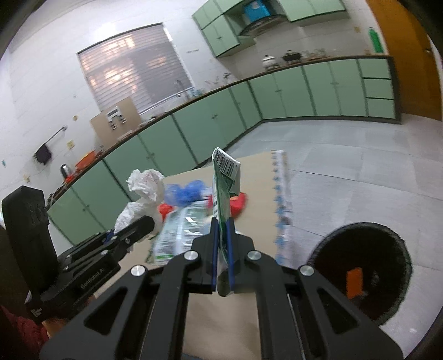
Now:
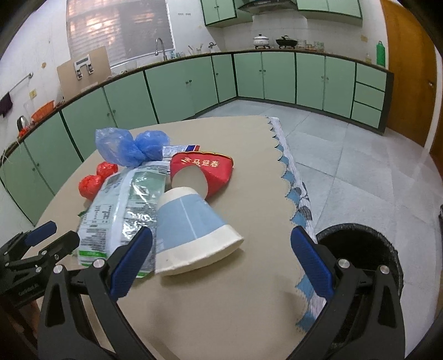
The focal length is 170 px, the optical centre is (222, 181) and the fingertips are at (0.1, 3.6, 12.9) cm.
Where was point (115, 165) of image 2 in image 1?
[171, 206]
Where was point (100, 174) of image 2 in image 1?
[162, 212]
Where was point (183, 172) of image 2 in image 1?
[215, 206]
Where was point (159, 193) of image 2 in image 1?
[203, 220]
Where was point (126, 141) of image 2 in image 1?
[178, 192]
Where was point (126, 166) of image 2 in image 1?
[180, 206]
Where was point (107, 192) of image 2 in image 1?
[171, 222]
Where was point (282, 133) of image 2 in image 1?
[283, 163]
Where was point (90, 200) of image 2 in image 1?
[161, 227]
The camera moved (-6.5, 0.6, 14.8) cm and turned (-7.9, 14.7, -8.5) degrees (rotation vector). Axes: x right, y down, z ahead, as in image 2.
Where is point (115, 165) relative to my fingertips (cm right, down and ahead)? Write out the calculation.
Same point in image 1: (171, 206)
Lens distortion: too large to triangulate
Estimated depth ≈ 27.2 cm
Right of the camera ≈ -20.2 cm
Down from the camera ≈ -2.9 cm
From the fingertips = (right, down, depth) - fingertips = (-20.2, -2.9, 27.2) - (0.1, 3.6, 12.9) = (-20.3, -6.5, 14.3) cm
Between the fingers? no
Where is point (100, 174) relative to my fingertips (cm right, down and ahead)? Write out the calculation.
Same point in image 1: (162, 212)
Lens distortion: too large to triangulate
Estimated depth ≈ 24.4 cm
Right of the camera ≈ -21.8 cm
Down from the camera ≈ -1.2 cm
From the fingertips = (right, down, depth) - fingertips = (-21.8, -1.2, 24.4) - (0.1, 3.6, 12.9) = (-21.9, -4.8, 11.5) cm
Between the fingers? no
